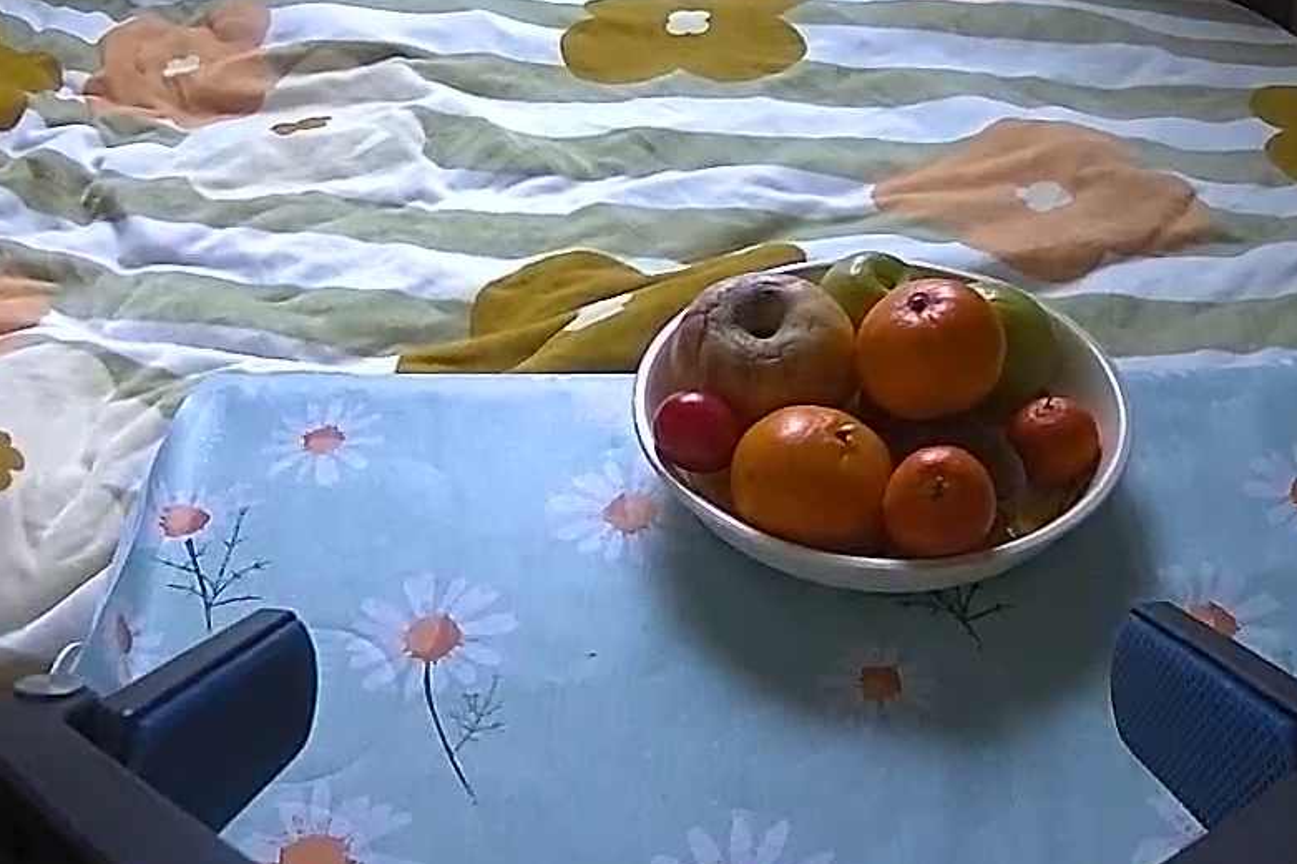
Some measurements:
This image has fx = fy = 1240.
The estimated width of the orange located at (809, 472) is 55 mm.
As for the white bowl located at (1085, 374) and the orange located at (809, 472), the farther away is the white bowl.
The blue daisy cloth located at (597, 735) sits 396 mm from the camera.
